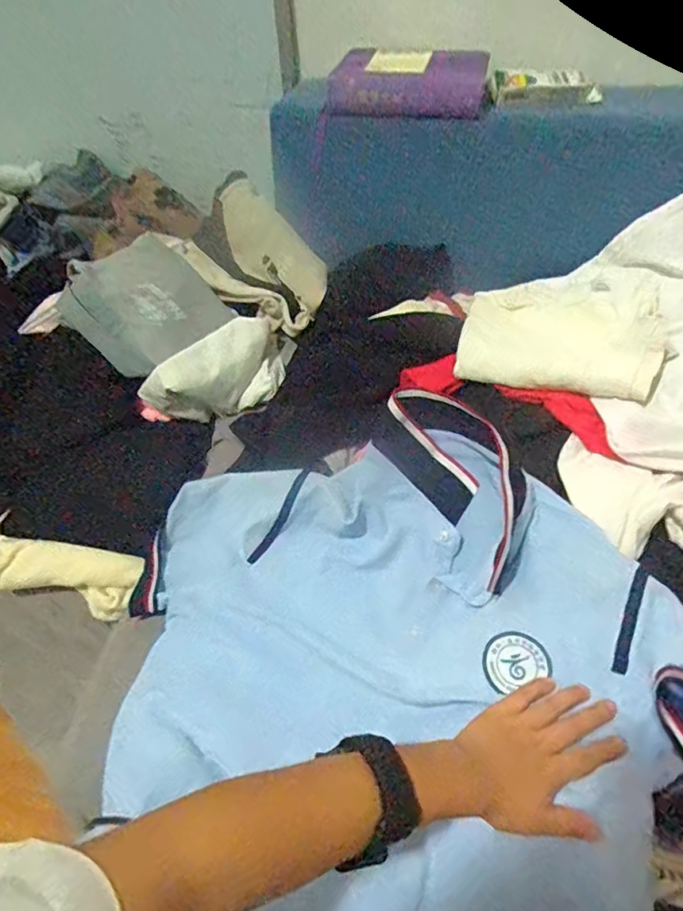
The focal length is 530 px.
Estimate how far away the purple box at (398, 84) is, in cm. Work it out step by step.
Edge pixels: (327, 81), (487, 86)
Real size ≈ 19.8 cm
Apparent size = √((487 − 327)² + (86 − 81)²) = 160 px
Depth = focal length × real size ÷ apparent size = 530 × 19.8 ÷ 160 = 65.6 cm
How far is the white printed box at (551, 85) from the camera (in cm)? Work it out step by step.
Edge pixels: (487, 87), (599, 87)
Real size ≈ 13.7 cm
Apparent size = 599 − 487 = 112 px
Depth = focal length × real size ÷ apparent size = 530 × 13.7 ÷ 112 = 64.8 cm
